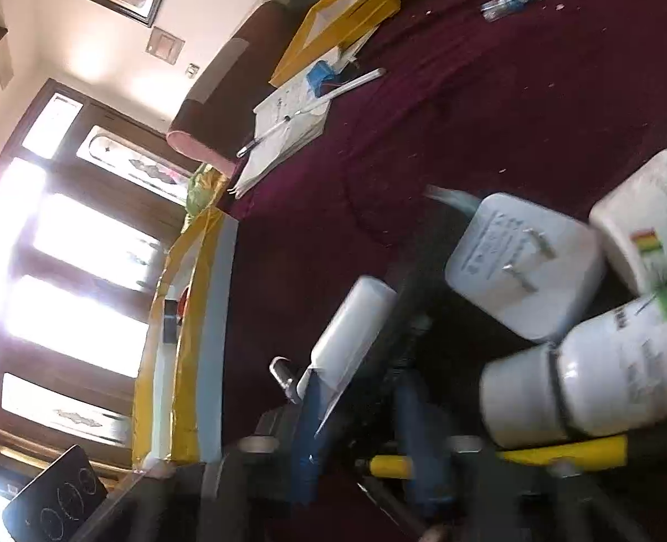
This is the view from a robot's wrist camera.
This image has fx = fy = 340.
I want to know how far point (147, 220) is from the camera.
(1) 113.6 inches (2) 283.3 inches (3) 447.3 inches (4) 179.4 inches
1
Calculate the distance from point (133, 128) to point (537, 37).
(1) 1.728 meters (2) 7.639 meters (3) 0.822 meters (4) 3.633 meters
4
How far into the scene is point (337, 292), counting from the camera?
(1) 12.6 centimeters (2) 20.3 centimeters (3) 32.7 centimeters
2
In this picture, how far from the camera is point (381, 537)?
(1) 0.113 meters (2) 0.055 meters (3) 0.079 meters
1
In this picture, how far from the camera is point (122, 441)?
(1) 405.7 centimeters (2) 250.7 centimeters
2
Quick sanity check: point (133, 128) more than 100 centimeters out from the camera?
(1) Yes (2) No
1
